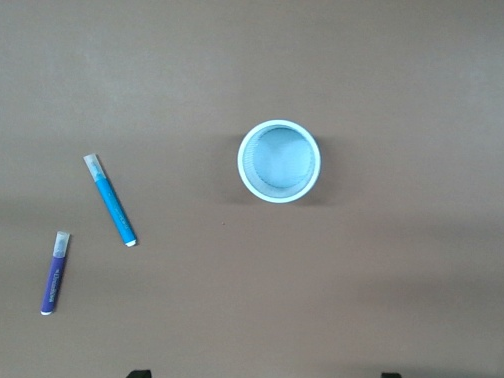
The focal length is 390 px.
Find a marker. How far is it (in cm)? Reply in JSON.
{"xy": [104, 185], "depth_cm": 52.3}
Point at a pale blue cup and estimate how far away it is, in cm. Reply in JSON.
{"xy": [279, 155], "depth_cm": 51.0}
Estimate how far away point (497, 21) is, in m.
0.471
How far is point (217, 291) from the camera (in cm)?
56.7
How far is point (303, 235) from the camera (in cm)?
54.4
